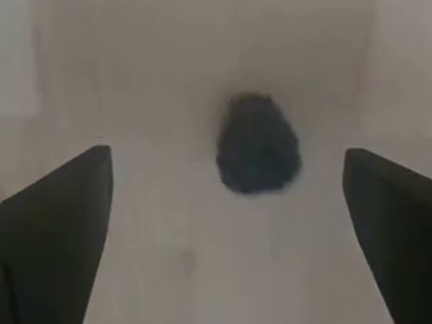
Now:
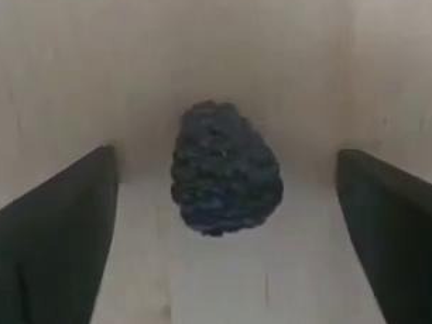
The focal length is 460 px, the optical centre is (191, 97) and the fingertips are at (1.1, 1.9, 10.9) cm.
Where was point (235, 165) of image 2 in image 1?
[268, 146]
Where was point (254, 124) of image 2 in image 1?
[285, 114]
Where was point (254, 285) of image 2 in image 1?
[267, 236]
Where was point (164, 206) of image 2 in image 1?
[206, 166]
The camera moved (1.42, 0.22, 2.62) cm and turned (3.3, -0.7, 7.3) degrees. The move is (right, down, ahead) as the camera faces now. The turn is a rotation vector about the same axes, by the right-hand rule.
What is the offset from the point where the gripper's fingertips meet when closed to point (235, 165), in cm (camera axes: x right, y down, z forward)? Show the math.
Match in image 1: (268, 146)
Lens distortion: small
With the camera's turn undone = (268, 146) rotated by (-3.3, 0.7, -7.3) degrees = (282, 162)
Parallax in x = 282 − 235 = 47 px
Pixels from centre = 282 − 191 = 91 px
Depth = (focal length × move right − pixels from centre × move ahead) ÷ parallax = (460 × 1.42 − 91 × 2.62) ÷ 47 = (653.2 − 238.42) ÷ 47 = 414.78 ÷ 47 = 8.8 cm
Right of the camera = (x − centre x) × depth ÷ focal length = (235 − 191) × 8.8 ÷ 460 = 0.8 cm
Down from the camera = (y − centre y) × depth ÷ focal length = (165 − 97) × 8.8 ÷ 460 = 1.3 cm
Offset = (right, down, depth) − fingertips = (0.8, 1.3, 8.8) − (1.1, 1.9, 10.9) = (-0.3, -0.6, -2.1) cm
Between the fingers? maybe
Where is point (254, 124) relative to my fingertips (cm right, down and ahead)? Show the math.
Match in image 1: (285, 114)
Lens distortion: small
With the camera's turn undone = (285, 114) rotated by (-3.3, 0.7, -7.3) degrees = (294, 128)
Parallax in x = 294 − 254 = 40 px
Pixels from centre = 294 − 191 = 103 px
Depth = (focal length × move right − pixels from centre × move ahead) ÷ parallax = (460 × 1.42 − 103 × 2.62) ÷ 40 = (653.2 − 269.86) ÷ 40 = 383.34 ÷ 40 = 9.6 cm
Right of the camera = (x − centre x) × depth ÷ focal length = (254 − 191) × 9.6 ÷ 460 = 1.3 cm
Down from the camera = (y − centre y) × depth ÷ focal length = (124 − 97) × 9.6 ÷ 460 = 0.6 cm
Offset = (right, down, depth) − fingertips = (1.3, 0.6, 9.6) − (1.1, 1.9, 10.9) = (0.2, -1.3, -1.3) cm
Between the fingers? maybe
